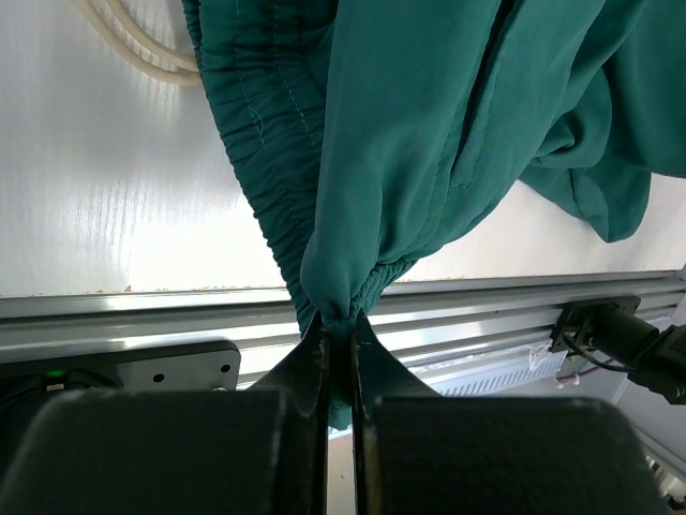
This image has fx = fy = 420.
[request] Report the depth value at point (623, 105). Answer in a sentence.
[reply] It's 13.3 inches away.
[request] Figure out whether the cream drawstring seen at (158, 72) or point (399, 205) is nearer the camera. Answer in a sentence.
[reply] The nearer one is point (399, 205).
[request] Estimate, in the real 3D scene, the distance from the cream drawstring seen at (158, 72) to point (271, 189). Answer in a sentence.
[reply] It's about 3.3 inches.
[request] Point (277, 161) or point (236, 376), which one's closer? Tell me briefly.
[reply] Point (277, 161), it seems.
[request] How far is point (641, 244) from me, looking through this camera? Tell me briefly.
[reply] Approximately 21.8 inches.
